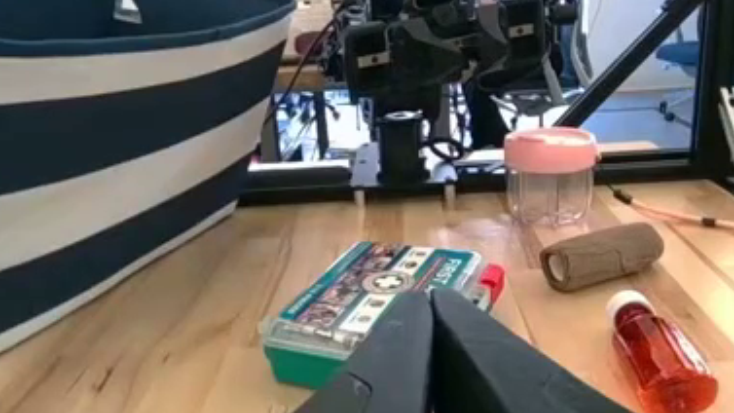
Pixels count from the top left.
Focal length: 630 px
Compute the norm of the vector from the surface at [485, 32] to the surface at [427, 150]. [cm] 25.1cm
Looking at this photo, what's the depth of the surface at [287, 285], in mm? 564mm
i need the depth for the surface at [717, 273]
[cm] 52.0cm
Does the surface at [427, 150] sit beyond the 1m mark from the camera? no
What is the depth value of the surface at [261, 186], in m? 0.795m
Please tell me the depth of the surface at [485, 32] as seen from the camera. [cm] 56.1cm
